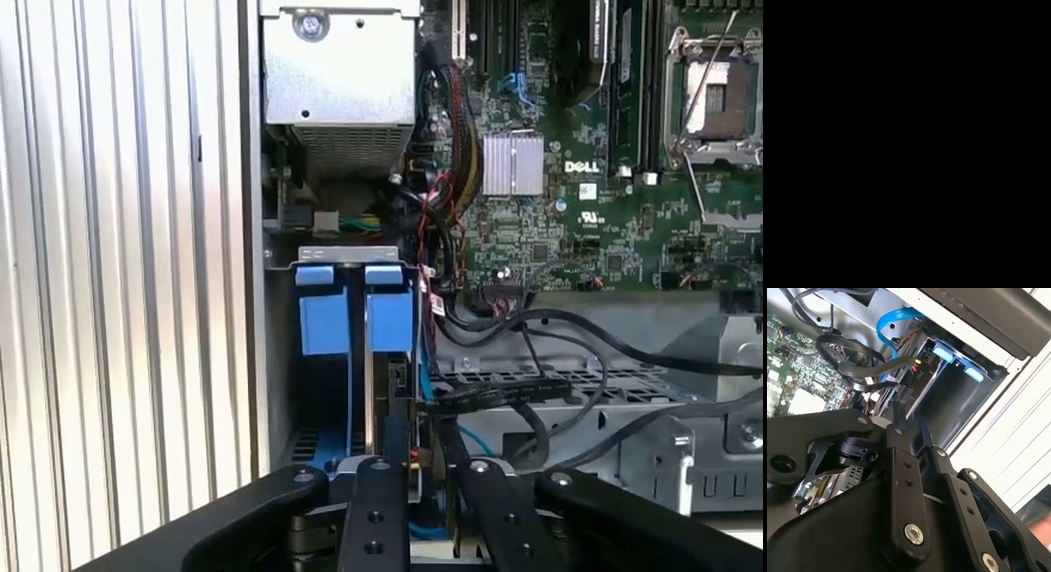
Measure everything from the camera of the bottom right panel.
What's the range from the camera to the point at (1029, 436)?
Looks like 40.0 cm.
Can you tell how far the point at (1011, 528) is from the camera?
9.1 cm, roughly.
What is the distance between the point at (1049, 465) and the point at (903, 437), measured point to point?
40.9 cm or so.
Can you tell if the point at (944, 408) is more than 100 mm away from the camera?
Yes
